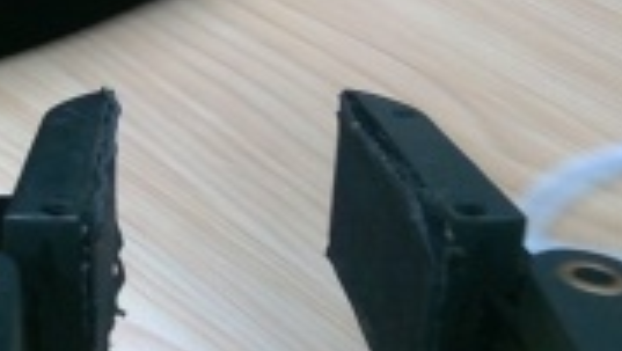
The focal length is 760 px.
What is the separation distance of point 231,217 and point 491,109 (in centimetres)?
9.0

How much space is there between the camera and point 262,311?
0.633 feet

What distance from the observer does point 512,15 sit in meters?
0.275

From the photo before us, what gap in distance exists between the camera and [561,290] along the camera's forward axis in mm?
76

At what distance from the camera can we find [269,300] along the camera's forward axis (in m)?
0.195

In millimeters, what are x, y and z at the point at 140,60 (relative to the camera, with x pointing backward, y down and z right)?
(-243, -38, -56)

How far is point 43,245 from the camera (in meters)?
0.070

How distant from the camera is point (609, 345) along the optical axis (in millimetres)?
69

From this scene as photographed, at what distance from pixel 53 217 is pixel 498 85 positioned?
203mm

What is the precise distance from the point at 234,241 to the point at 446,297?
12.7cm

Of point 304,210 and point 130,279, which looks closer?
point 130,279

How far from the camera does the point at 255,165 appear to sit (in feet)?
0.725

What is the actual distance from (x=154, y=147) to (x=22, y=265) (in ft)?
0.503

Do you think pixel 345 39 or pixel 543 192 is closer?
pixel 543 192

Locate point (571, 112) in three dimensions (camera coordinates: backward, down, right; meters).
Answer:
(-0.248, -0.020, 0.077)

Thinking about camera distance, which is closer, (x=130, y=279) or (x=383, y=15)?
(x=130, y=279)

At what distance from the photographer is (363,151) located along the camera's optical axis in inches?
3.90

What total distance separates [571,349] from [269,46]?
0.196m

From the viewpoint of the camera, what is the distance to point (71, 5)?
0.781 feet

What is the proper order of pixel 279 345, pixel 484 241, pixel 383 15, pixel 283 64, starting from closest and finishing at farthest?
pixel 484 241, pixel 279 345, pixel 283 64, pixel 383 15

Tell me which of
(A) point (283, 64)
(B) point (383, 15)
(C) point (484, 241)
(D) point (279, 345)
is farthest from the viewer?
(B) point (383, 15)

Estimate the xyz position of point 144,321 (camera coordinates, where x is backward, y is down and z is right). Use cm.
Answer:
(-18.7, 3.6, -4.2)
